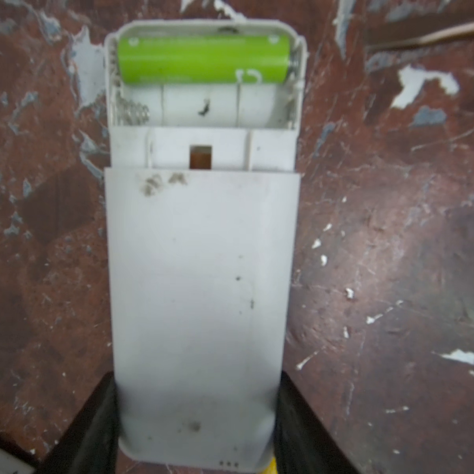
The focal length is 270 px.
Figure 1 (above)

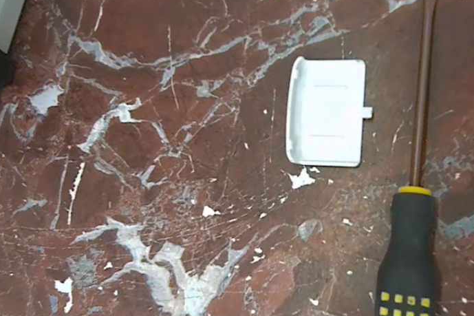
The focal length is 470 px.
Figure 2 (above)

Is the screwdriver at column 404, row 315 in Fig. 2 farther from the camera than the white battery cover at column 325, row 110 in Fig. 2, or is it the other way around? The white battery cover
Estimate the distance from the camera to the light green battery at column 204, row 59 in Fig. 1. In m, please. Approximately 0.067 m
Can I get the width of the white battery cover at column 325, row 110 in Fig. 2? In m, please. Approximately 0.041 m
